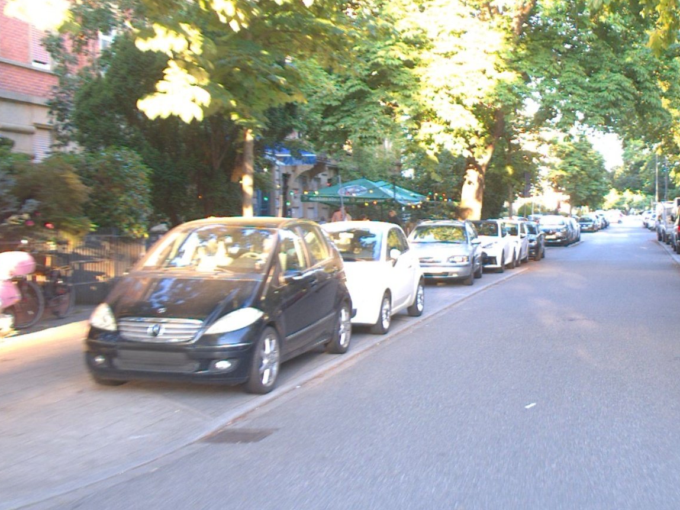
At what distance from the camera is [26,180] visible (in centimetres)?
1499

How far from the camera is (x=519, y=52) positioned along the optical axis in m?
31.2

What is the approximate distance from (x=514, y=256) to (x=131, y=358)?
22.2 m

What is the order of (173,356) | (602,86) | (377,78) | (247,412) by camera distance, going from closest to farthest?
(247,412), (173,356), (602,86), (377,78)

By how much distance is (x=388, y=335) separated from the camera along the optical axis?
1282 centimetres

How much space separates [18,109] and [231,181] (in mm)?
7706

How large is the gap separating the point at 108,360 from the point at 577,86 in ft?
78.7

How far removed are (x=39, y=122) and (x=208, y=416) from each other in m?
20.6

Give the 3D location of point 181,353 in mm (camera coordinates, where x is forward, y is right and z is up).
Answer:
(8783, -1417, -839)

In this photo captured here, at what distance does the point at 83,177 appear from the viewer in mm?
17155

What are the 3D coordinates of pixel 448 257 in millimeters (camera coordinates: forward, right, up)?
(21469, 2457, -47)

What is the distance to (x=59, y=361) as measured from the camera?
10.7 meters

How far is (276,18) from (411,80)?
46.5ft

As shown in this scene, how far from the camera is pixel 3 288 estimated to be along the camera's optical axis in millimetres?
12528

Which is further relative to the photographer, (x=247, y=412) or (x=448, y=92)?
(x=448, y=92)

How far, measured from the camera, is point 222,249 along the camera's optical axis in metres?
10.3

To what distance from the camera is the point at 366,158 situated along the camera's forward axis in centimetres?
5028

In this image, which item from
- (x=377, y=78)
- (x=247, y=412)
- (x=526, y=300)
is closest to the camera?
(x=247, y=412)

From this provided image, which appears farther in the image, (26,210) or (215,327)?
(26,210)

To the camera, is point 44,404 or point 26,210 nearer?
point 44,404

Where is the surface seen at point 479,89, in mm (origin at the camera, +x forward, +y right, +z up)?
(34763, 5104, 5828)

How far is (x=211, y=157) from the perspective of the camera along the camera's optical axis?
21.0 metres

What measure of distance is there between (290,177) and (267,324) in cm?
3633
